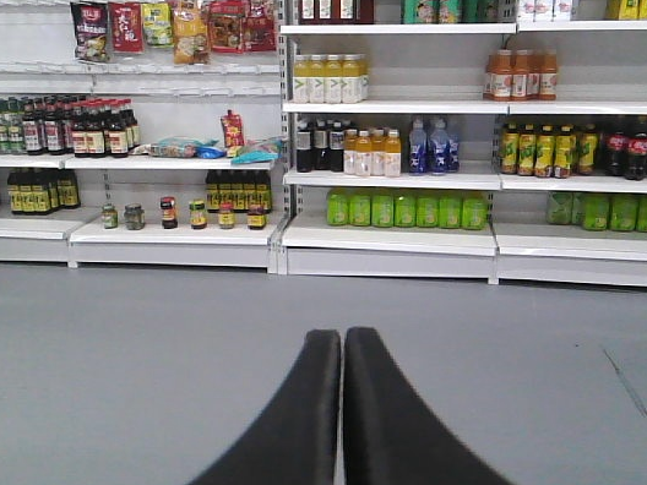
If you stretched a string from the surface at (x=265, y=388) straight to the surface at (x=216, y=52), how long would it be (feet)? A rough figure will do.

5 ft

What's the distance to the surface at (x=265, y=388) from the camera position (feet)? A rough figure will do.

6 ft

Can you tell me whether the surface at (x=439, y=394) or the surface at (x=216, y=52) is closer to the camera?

the surface at (x=439, y=394)

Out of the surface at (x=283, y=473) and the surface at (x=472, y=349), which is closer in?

the surface at (x=283, y=473)

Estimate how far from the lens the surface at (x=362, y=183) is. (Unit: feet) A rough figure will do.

7 ft

